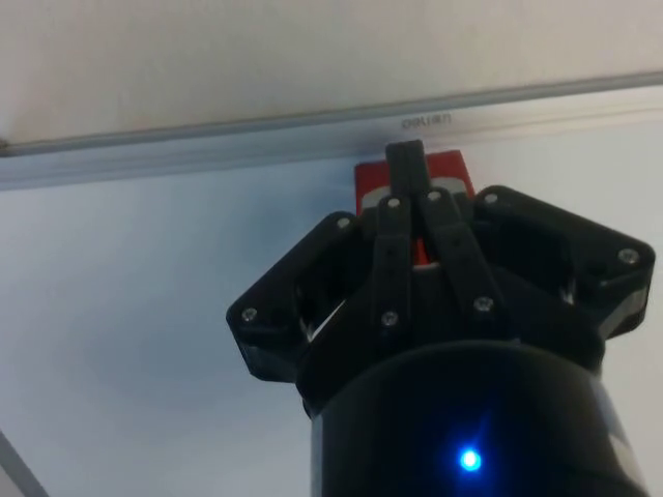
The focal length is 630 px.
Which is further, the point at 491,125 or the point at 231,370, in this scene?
the point at 231,370

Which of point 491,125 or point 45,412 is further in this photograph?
point 45,412

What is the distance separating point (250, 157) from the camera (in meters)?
0.290

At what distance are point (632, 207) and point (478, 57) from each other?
110 millimetres

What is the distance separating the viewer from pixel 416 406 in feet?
0.360

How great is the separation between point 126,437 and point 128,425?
0.014 metres

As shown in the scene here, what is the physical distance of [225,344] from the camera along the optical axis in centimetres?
36.5

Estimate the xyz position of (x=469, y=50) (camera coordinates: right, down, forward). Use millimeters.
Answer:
(56, -86, 261)

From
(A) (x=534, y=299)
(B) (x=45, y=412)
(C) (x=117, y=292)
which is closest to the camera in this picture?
(A) (x=534, y=299)

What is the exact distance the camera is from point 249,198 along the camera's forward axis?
0.304 meters

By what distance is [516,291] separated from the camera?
0.143 metres

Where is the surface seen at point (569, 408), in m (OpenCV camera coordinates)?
(0.040, 0.025, 0.107)

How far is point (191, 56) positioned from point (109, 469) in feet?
1.028

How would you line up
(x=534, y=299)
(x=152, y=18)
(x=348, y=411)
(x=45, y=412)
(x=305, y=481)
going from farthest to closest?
1. (x=305, y=481)
2. (x=45, y=412)
3. (x=152, y=18)
4. (x=534, y=299)
5. (x=348, y=411)

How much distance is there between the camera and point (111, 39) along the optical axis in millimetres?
261

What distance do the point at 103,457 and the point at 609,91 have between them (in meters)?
0.386

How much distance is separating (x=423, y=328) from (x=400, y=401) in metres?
0.026

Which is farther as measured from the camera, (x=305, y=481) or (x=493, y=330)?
(x=305, y=481)

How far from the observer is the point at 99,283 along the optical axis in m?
0.339

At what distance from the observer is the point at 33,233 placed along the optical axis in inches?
12.56

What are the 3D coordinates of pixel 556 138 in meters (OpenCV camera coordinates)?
(0.099, -0.054, 0.282)

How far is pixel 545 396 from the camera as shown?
10.8 cm

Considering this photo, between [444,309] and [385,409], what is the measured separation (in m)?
0.035
